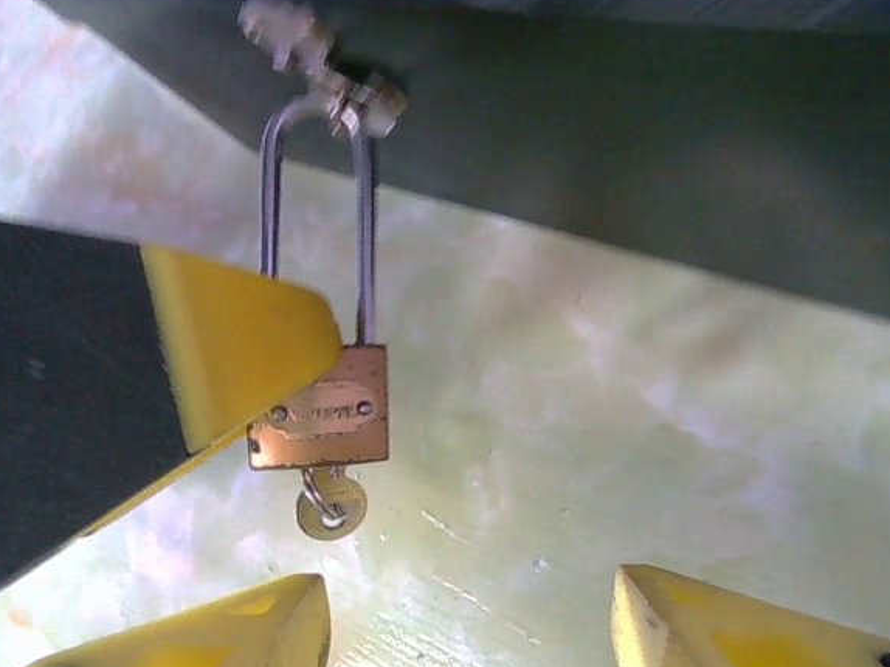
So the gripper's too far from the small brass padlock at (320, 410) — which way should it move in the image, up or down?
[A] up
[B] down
[A] up
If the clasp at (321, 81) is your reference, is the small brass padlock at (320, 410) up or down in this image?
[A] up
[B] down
[B] down
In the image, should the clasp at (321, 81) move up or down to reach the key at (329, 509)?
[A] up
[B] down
[B] down
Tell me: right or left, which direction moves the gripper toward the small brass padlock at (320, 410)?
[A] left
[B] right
[A] left
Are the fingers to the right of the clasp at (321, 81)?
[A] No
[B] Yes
[B] Yes
